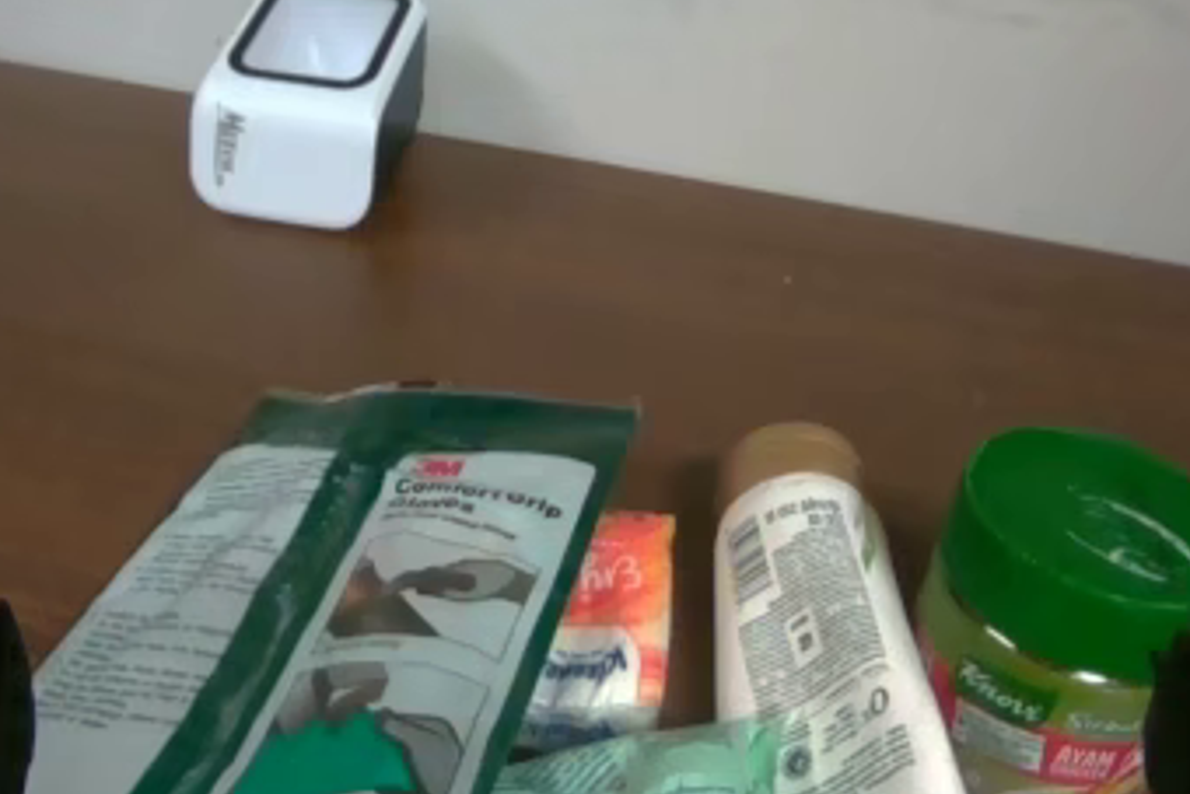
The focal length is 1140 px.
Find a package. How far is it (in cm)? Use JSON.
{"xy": [596, 697], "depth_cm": 28.2}
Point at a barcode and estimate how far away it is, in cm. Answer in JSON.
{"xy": [747, 547], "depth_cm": 31.6}
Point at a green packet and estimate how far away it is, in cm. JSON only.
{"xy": [285, 676], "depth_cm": 27.7}
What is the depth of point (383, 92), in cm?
53.5
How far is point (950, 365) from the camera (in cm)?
48.8
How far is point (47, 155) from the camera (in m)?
0.593
